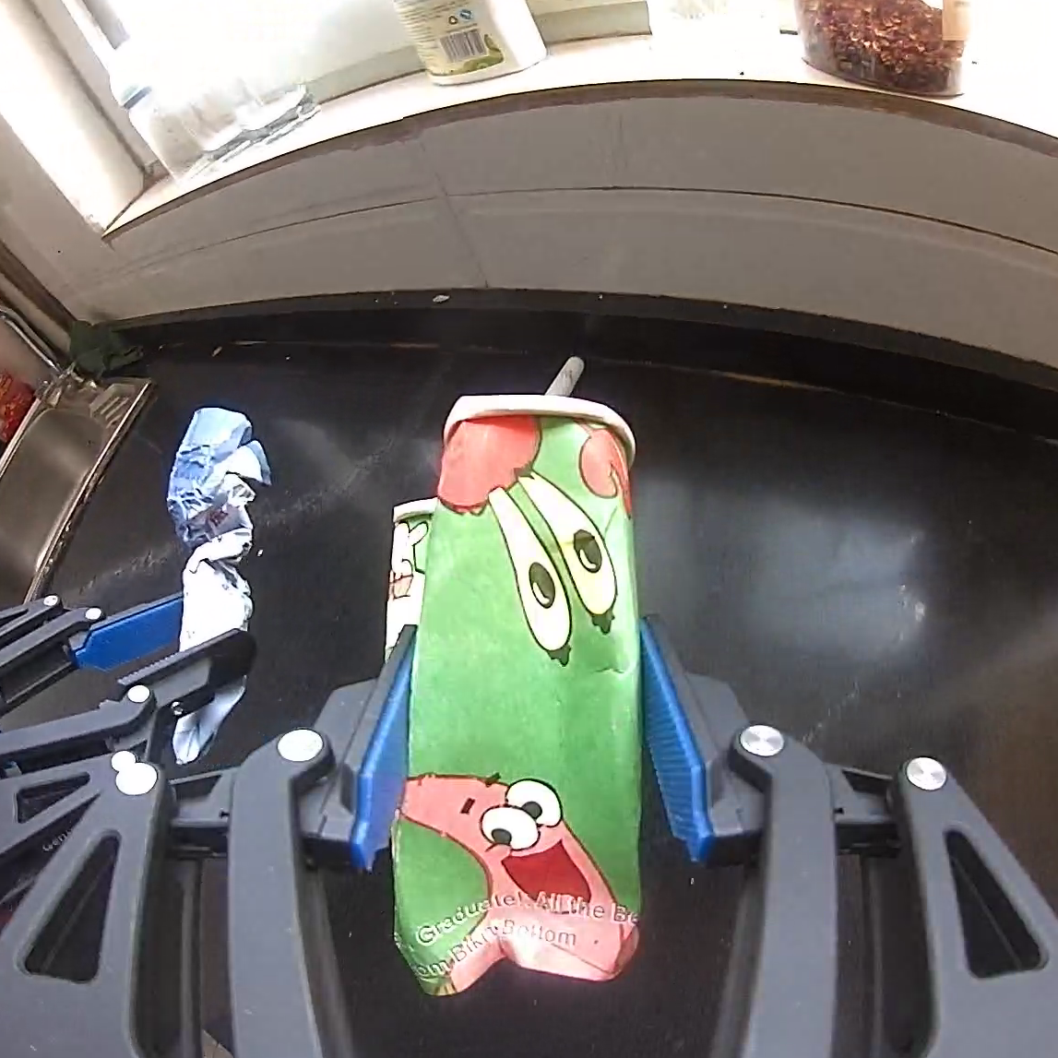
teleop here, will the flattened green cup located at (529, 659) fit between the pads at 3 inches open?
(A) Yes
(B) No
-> A
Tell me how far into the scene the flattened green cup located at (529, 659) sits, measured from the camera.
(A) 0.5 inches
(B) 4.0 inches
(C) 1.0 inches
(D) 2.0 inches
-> B
